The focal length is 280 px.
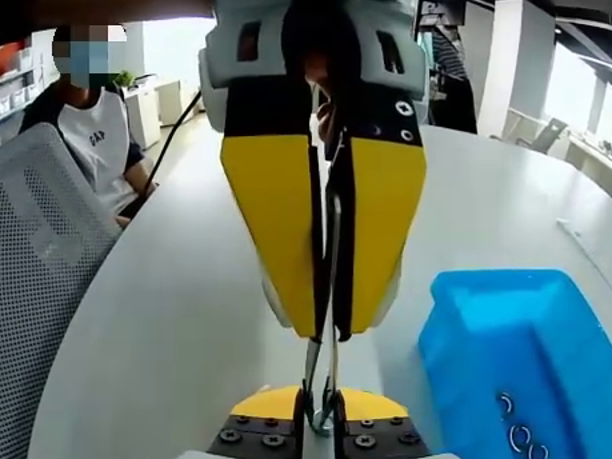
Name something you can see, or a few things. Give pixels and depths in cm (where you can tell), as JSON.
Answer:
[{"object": "blue container", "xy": [520, 323], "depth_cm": 15.3}, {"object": "tweezers", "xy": [311, 366]}]

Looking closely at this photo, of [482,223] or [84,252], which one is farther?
[482,223]

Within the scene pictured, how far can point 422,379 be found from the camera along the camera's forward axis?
0.14 m

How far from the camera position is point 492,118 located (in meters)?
3.17

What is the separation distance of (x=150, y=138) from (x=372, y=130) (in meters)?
3.54

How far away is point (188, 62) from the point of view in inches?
140.37

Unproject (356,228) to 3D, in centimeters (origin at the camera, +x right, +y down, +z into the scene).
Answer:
(1.1, 0.0, 6.2)

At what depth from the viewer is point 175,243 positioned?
0.24 meters

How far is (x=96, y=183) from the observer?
1.850ft

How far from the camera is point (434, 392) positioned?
12.2 cm

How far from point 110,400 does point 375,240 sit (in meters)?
0.17

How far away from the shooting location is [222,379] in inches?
5.36

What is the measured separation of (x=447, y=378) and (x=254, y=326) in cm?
11.8

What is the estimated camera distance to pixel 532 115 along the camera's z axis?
2.86 m

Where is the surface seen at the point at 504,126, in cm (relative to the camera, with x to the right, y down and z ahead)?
(264.0, -150.5, 295.1)

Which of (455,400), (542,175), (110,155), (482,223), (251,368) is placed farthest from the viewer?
(110,155)

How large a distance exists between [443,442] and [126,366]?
7.51 inches

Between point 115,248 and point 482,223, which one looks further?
point 482,223
